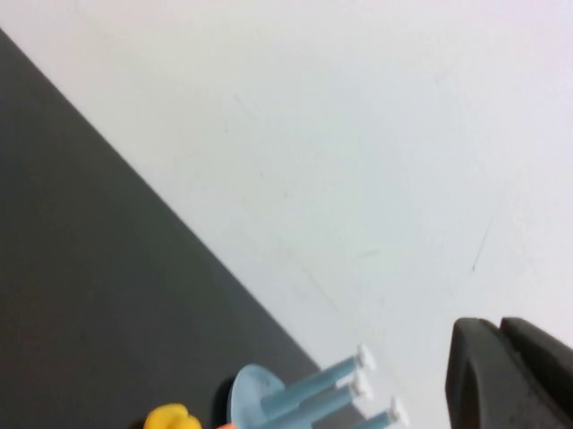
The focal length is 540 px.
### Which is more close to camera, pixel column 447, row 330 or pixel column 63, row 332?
pixel column 63, row 332

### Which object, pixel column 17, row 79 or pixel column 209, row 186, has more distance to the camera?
pixel column 209, row 186

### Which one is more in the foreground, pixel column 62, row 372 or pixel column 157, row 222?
pixel column 62, row 372

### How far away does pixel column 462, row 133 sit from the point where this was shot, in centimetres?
about 67.7 cm

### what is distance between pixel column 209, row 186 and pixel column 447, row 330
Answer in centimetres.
about 44.9 cm

